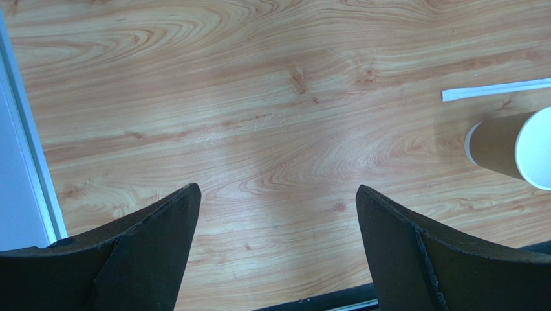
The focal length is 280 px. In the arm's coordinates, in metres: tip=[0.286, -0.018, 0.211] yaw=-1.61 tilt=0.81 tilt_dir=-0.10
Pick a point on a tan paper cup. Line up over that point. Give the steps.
Tan paper cup: pixel (507, 142)
Where the gripper would land: (268, 161)
Offset right in the image ≈ 0.253 m
Offset up in the image ≈ 0.028 m
Image right, in the arm's axes = (cos(yaw), sin(yaw)) = (cos(-1.61), sin(-1.61)) = (-0.039, -0.999)
Image up, in the arm's axes = (-sin(yaw), cos(yaw)) = (0.999, -0.039)
Move = offset right × image right + offset up × image up = 0.253 × (-0.039, -0.999) + 0.028 × (0.999, -0.039) = (0.018, -0.254) m
Target = tip + move = (0.286, -0.018) + (0.018, -0.254) = (0.304, -0.272) m
Distance to move = √(0.018² + (-0.254)²) = 0.255 m
Lined up before the move (within 0.02 m)? 0.255 ≥ 0.02, so no
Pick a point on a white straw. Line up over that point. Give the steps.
White straw: pixel (454, 94)
Where the gripper would land: (268, 161)
Offset right in the image ≈ 0.244 m
Offset up in the image ≈ 0.091 m
Image right, in the arm's axes = (cos(yaw), sin(yaw)) = (cos(-1.61), sin(-1.61)) = (-0.039, -0.999)
Image up, in the arm's axes = (-sin(yaw), cos(yaw)) = (0.999, -0.039)
Move = offset right × image right + offset up × image up = 0.244 × (-0.039, -0.999) + 0.091 × (0.999, -0.039) = (0.081, -0.247) m
Target = tip + move = (0.286, -0.018) + (0.081, -0.247) = (0.367, -0.265) m
Distance to move = √(0.081² + (-0.247)²) = 0.260 m
Lined up before the move (within 0.02 m)? 0.260 ≥ 0.02, so no
